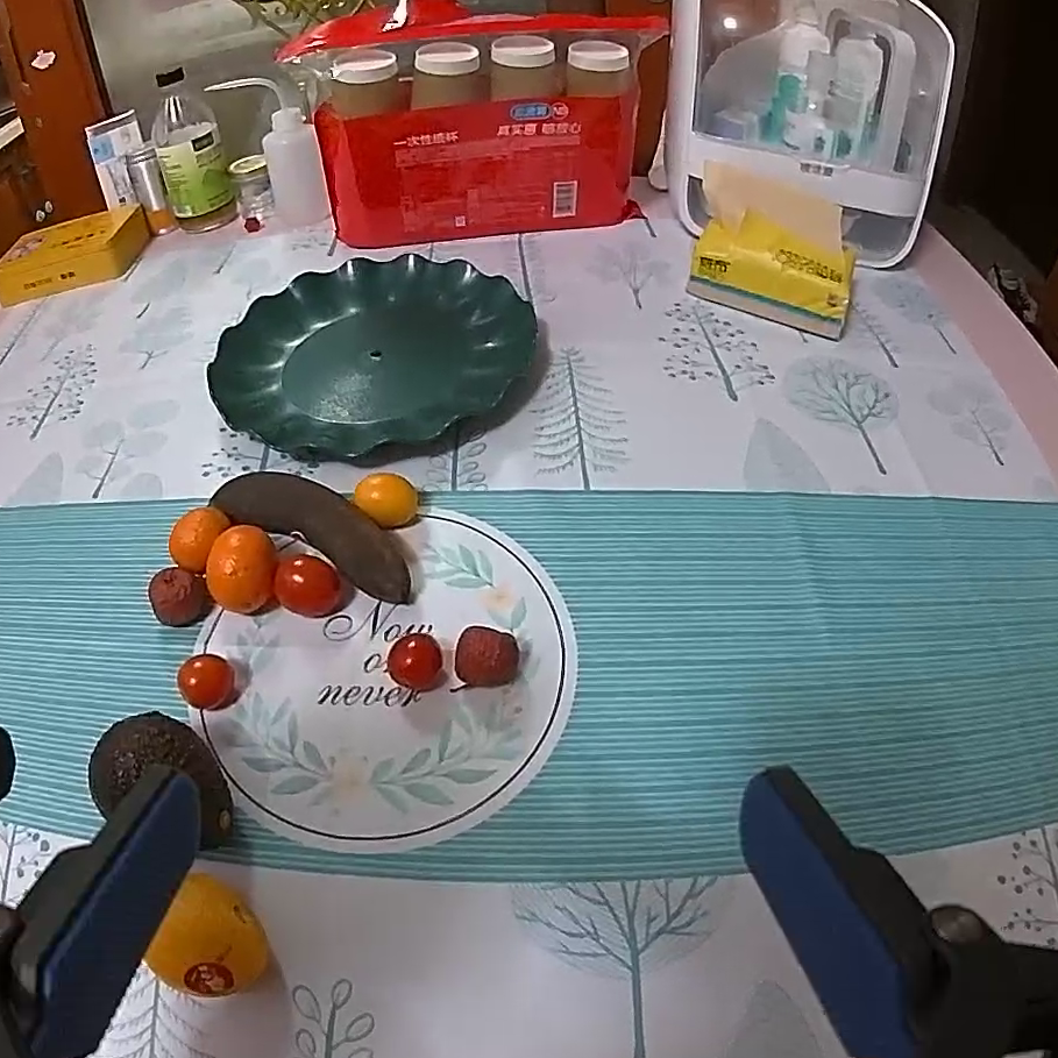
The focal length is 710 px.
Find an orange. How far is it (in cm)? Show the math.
Pixel: (236, 573)
Endpoints: (234, 611), (245, 525)
Size in pixels = sqrt((245 - 234)^2 + (611 - 525)^2) = 87 px
Physical size ≈ 4.6 cm
Distance from the camera = focal length * physical size / size in pixels = 710 * 4.6 / 87 = 37.5 cm
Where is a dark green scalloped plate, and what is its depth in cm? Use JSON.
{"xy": [366, 357], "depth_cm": 50.9}
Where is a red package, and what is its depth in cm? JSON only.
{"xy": [509, 163], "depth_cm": 55.8}
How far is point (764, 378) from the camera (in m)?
0.481
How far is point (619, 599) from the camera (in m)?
0.375
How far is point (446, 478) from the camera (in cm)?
43.7
